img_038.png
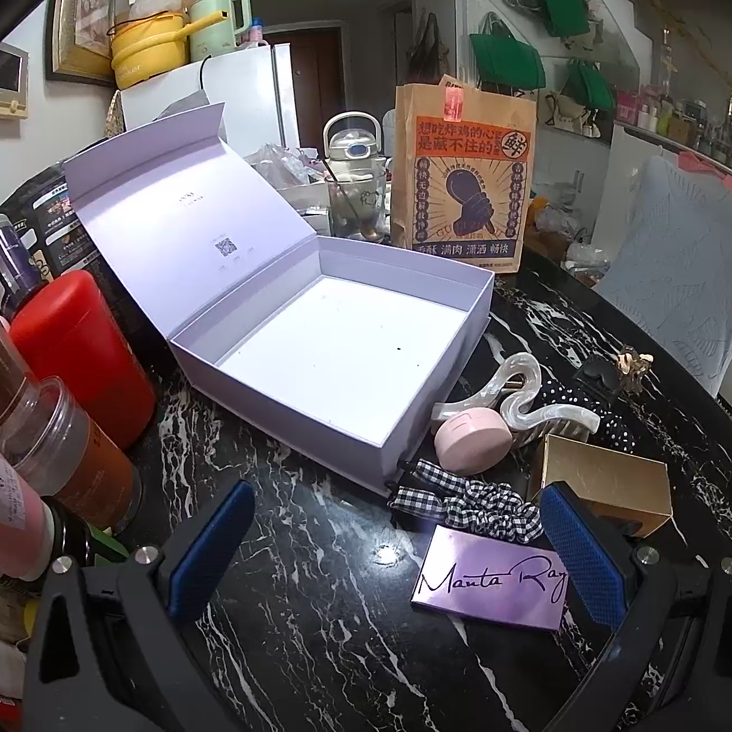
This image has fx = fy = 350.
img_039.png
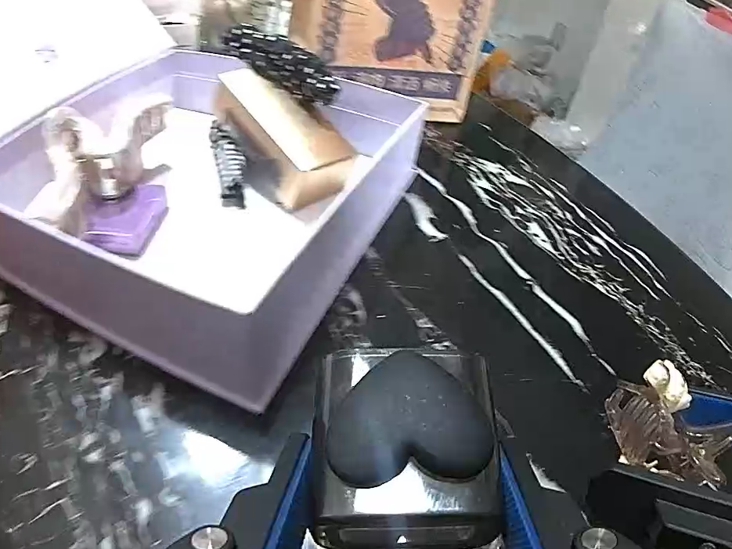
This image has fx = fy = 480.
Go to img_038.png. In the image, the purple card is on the right.
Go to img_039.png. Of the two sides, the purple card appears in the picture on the left.
